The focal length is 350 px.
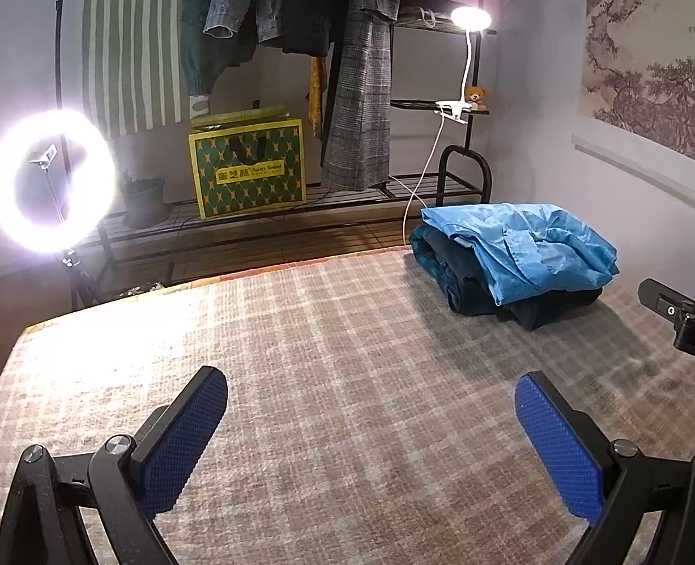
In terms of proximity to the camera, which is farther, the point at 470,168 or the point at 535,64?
the point at 470,168

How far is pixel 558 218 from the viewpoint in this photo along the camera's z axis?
0.56 meters

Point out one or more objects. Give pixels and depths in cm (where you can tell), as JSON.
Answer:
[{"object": "ring light", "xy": [52, 180]}, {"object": "checked beige cover", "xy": [309, 368], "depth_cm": 42.5}]

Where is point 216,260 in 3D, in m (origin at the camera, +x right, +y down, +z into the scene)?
(-0.480, -0.076, 1.214)

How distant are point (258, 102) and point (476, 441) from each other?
111.6cm

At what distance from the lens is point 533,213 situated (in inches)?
22.83

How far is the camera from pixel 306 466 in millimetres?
310

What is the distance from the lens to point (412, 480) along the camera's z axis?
11.69 inches

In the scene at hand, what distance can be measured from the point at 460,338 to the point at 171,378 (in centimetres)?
39.6

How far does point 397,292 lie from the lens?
55.9 centimetres

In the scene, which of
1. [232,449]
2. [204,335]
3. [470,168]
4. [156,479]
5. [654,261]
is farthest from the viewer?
[470,168]

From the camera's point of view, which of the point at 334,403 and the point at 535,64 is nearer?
the point at 334,403

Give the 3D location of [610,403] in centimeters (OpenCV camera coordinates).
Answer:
(34.9, 16.6, 35.0)

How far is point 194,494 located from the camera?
271 millimetres

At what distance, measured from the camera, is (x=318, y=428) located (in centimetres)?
35.1

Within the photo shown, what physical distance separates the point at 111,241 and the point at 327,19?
92.5 cm

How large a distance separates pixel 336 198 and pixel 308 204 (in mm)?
111

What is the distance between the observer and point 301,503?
27.6cm
